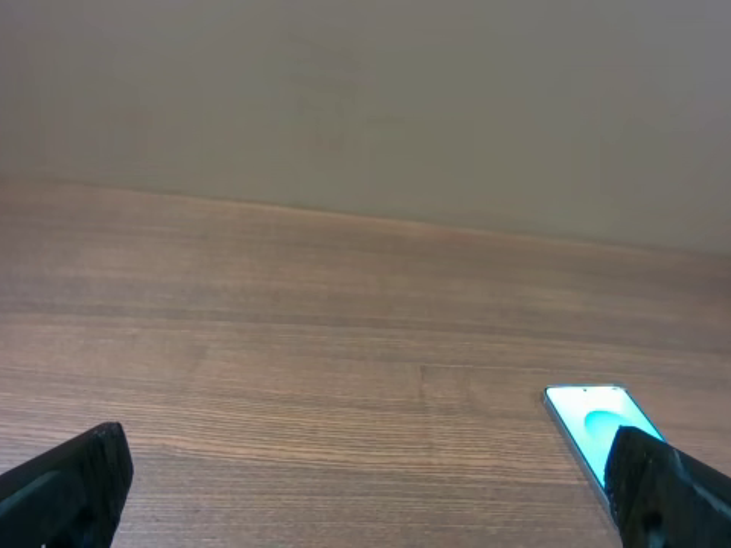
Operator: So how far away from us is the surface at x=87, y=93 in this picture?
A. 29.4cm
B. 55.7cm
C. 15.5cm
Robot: B.
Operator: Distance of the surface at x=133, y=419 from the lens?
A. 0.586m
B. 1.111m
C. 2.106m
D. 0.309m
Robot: D.
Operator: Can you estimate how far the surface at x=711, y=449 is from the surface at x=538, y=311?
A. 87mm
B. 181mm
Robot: B.
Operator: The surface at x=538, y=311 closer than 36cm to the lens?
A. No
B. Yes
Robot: A.
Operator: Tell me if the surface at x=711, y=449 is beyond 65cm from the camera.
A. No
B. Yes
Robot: A.
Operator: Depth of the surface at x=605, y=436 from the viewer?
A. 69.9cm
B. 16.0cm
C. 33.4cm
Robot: C.
